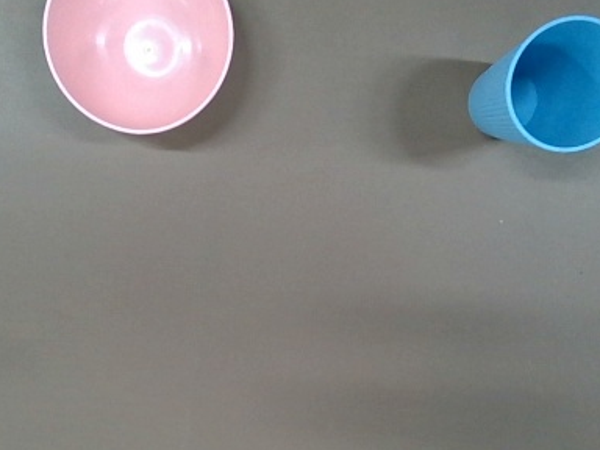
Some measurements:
[request] Estimate how far from the lens the spot at pixel (178, 21) is. (in centimeters) Just the number.
[reply] 47.9
[request] For this image, determine the depth of the spot at pixel (517, 36). (in centimeters) Just the number.
[reply] 51.3
[request] I want to know how far the spot at pixel (155, 185) is from the camera. (in centimeters) Just the number.
[reply] 49.9
[request] From the viewpoint of this shot, is the spot at pixel (519, 191) under 130 cm away? True or false?
[reply] true
[request] Less than 120 cm from the camera: is that where the spot at pixel (280, 411) is? True or false?
[reply] true
[request] Quick one: depth of the spot at pixel (421, 260)? (in centimeters) Just the number.
[reply] 52.4
